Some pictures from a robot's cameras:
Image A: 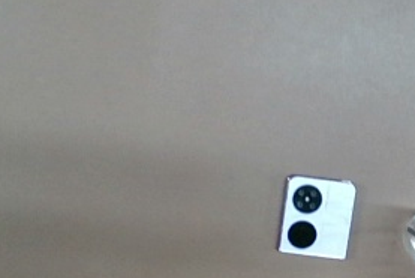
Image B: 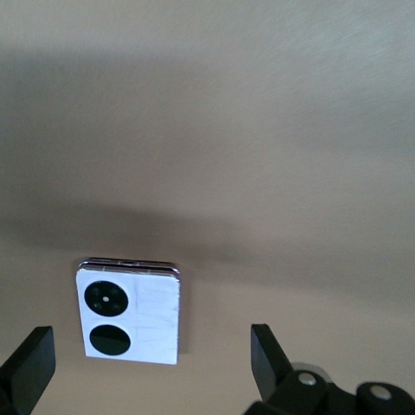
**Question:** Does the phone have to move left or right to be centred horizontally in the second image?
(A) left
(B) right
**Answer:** (B) right

